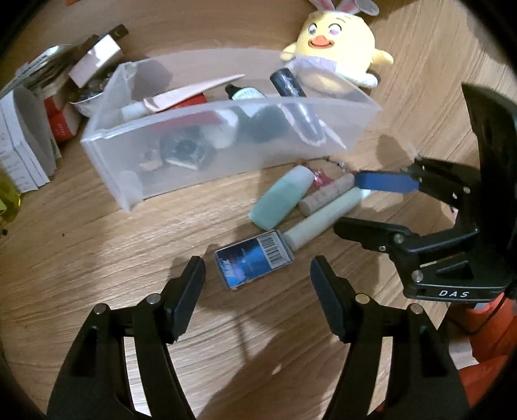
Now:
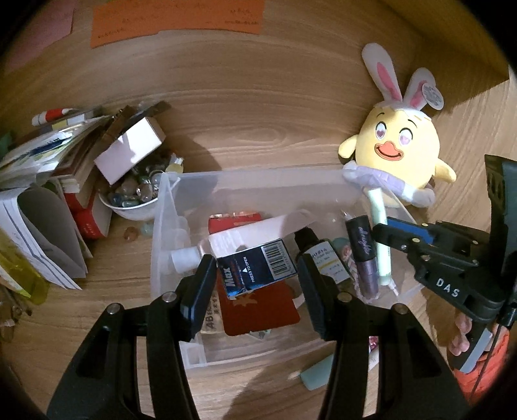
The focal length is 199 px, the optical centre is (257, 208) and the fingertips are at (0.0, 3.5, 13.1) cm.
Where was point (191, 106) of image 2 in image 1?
[145, 29]
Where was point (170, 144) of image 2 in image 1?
[129, 58]
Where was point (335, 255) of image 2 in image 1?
[261, 95]
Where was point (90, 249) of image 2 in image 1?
[60, 150]
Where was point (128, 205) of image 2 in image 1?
[92, 95]
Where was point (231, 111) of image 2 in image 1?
[177, 29]
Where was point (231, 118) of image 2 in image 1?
[177, 34]
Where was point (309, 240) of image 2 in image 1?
[236, 89]
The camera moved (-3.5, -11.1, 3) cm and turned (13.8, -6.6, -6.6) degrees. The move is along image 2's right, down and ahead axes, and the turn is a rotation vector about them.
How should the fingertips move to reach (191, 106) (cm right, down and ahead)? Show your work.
Match in image 1: (145, 29)
Lens distortion: too large to triangulate
Depth by eye ~ 21.7 cm
Right of the camera ~ -8.3 cm
Down from the camera ~ -12.9 cm
From the fingertips = (right, down, depth) - fingertips = (-8.3, -12.9, 21.7) - (0.0, 3.5, 13.1) = (-8.3, -16.4, 8.6) cm
Is that point where the fingertips would close? no
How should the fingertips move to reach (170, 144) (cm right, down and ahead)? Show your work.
Match in image 1: (129, 58)
Lens distortion: too large to triangulate
Depth by eye ~ 24.2 cm
Right of the camera ~ -11.9 cm
Down from the camera ~ -8.7 cm
From the fingertips = (right, down, depth) - fingertips = (-11.9, -8.7, 24.2) - (0.0, 3.5, 13.1) = (-11.9, -12.2, 11.1) cm
Is that point where the fingertips would close? no
